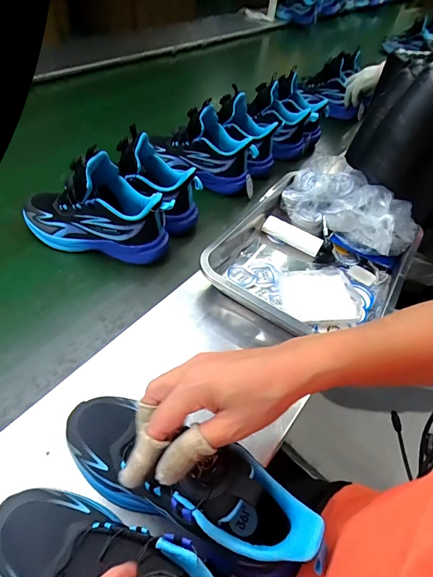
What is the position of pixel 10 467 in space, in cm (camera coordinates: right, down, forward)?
(-20.7, 17.9, 35.3)

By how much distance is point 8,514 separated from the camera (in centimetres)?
27.8

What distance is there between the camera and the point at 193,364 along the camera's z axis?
26.1 centimetres

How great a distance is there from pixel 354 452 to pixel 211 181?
79.6 cm

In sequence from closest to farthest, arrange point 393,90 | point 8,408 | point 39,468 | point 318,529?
point 318,529 → point 39,468 → point 8,408 → point 393,90

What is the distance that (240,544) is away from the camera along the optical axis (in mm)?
256

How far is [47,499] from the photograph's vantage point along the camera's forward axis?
28.6 centimetres

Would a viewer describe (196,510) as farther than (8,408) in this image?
No

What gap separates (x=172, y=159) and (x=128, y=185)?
222mm

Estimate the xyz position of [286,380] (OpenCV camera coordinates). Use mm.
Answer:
(48, 64, 243)

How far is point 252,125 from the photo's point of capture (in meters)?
0.818

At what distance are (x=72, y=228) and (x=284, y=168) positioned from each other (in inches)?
21.55

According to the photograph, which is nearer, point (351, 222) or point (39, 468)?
point (39, 468)

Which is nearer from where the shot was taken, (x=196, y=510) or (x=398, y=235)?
(x=196, y=510)

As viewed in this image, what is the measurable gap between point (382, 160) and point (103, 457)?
2.102ft

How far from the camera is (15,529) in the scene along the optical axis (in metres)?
0.270

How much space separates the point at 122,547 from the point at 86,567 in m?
0.026

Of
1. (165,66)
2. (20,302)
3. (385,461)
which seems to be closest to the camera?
(20,302)

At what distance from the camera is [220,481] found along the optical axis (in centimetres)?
25.6

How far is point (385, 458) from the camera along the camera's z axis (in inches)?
36.67

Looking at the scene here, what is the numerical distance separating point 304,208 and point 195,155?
0.822 feet

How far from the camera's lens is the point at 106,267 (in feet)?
1.847

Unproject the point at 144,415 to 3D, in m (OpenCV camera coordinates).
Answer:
(-0.056, 0.099, 0.274)
